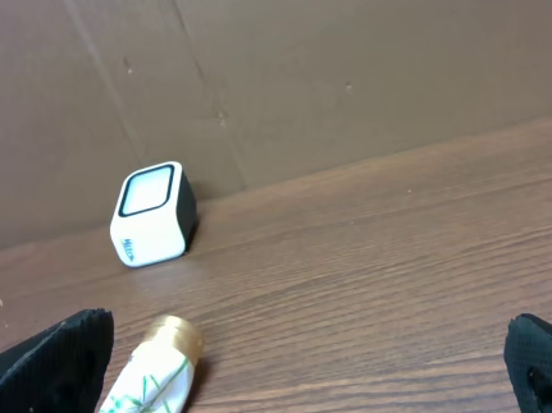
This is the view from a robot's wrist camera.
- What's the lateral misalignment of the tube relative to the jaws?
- Left 10.9 cm
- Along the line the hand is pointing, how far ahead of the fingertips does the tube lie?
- ~12.8 cm
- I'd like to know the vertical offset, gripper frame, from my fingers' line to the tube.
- Down 17.7 cm
